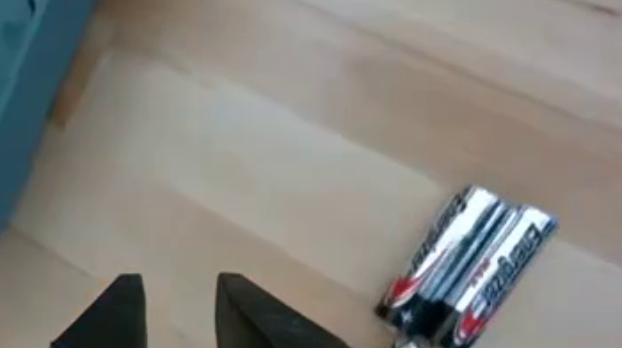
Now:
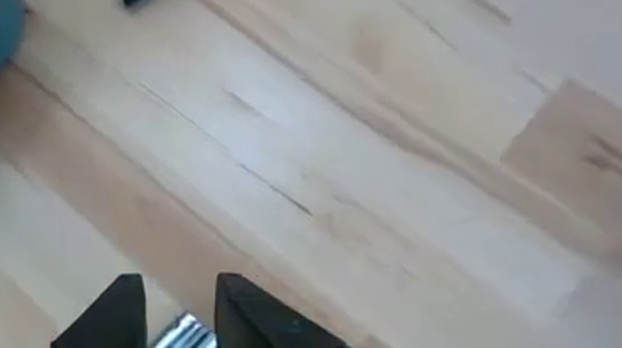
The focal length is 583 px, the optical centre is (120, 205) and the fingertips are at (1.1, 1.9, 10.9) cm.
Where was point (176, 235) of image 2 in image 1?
[423, 95]
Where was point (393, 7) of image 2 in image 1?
out of view
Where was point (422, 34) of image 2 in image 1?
out of view
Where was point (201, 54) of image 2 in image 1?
out of view
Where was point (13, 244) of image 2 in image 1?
[197, 163]
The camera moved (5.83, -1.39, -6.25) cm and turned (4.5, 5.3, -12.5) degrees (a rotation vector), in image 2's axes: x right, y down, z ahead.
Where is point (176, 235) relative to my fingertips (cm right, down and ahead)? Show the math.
Match in image 1: (423, 95)
Lens distortion: small
With the camera's turn undone = (423, 95) rotated by (-4.5, -5.3, 12.5) degrees = (367, 204)
Shift in x = 367 − 176 = 191 px
Pixels from centre = 367 − 120 = 247 px
Depth = (focal length × move right − pixels from centre × move ahead) / shift = (583 × 5.83 − 247 × (-6.25)) / 191 = (3398.89 − (-1543.75)) / 191 = 4942.64 / 191 = 25.9 cm
Right of the camera = (x − centre x) × depth / focal length = (176 − 120) × 25.9 / 583 = 2.5 cm
Down from the camera = (y − centre y) × depth / focal length = (235 − 205) × 25.9 / 583 = 1.3 cm
From the fingertips = (right, down, depth) − fingertips = (2.5, 1.3, 25.9) − (1.1, 1.9, 10.9) = (1.4, -0.6, 15.0) cm
Is that point where the fingertips would close? no
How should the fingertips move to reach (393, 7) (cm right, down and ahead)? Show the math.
Match in image 1: out of view, so can't triangulate
Depth ≈ 25.4 cm
Right of the camera = (x − centre x) × depth / focal length = (393 − 120) × 25.4 / 583 = 11.9 cm
Down from the camera = (y − centre y) × depth / focal length = (7 − 205) × 25.4 / 583 = -8.6 cm
From the fingertips = (right, down, depth) − fingertips = (11.9, -8.6, 25.4) − (1.1, 1.9, 10.9) = (10.8, -10.5, 14.5) cm
Is that point where the fingertips would close? no
